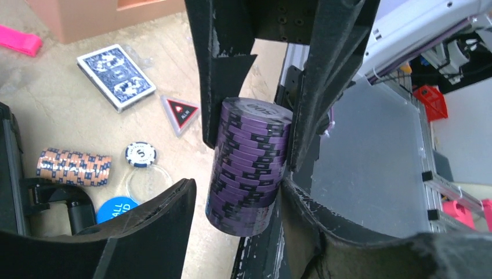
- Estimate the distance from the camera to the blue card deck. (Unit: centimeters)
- about 35.6 cm
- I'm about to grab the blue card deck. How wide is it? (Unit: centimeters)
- about 9.3 cm
